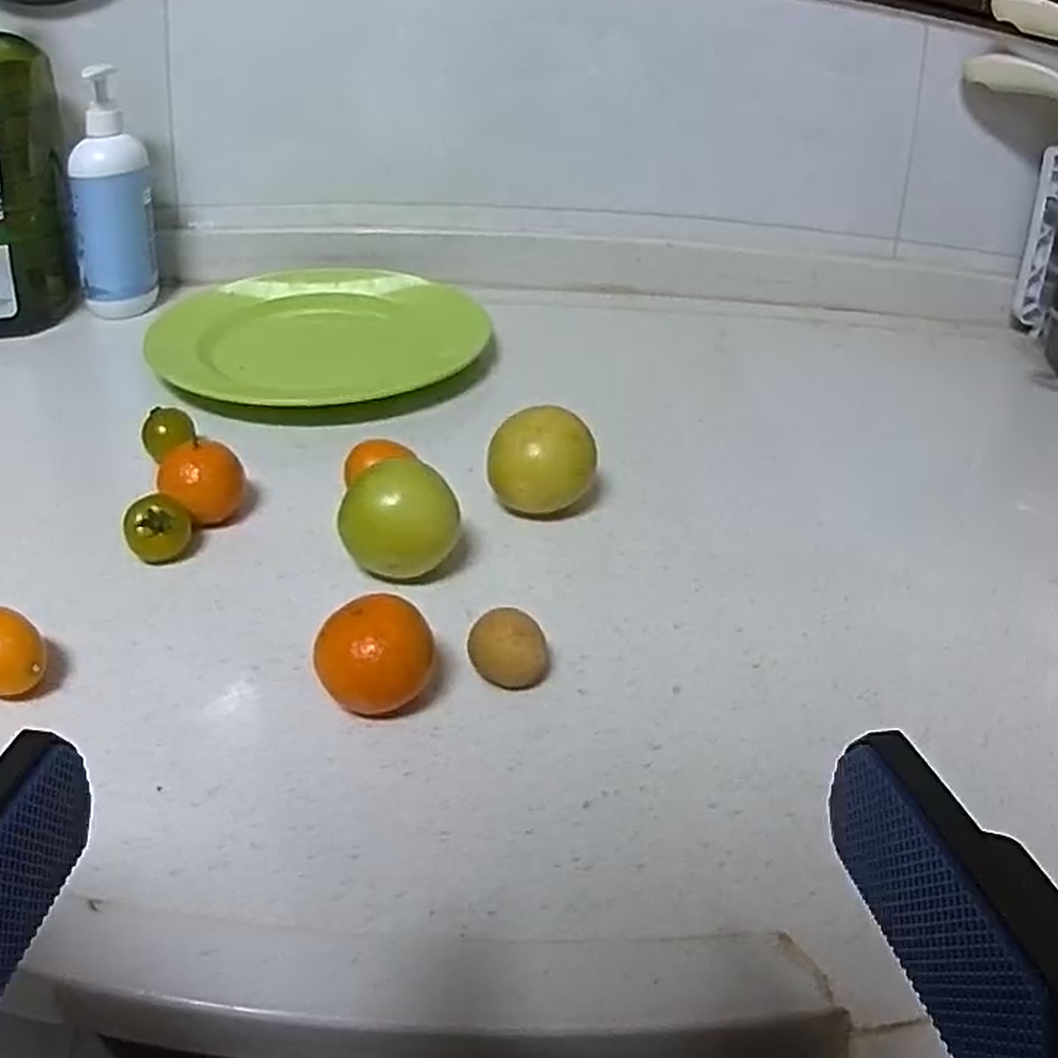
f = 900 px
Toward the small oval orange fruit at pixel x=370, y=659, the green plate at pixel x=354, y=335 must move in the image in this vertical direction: down.
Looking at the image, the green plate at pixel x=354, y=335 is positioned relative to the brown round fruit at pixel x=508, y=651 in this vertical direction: up.
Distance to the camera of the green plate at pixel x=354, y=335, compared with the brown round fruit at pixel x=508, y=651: farther.
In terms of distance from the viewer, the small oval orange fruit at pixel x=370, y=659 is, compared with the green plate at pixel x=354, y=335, closer.
